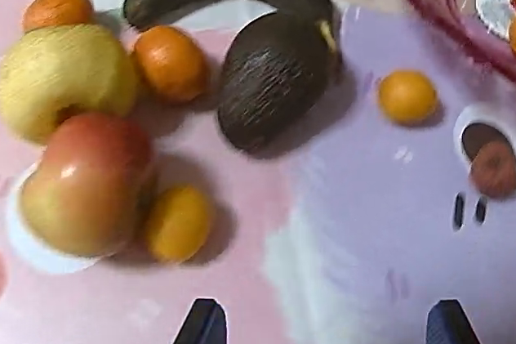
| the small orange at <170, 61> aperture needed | 3.3 cm |
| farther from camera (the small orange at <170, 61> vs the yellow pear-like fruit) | the small orange |
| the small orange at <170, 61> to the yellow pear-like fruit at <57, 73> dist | 6.1 cm |
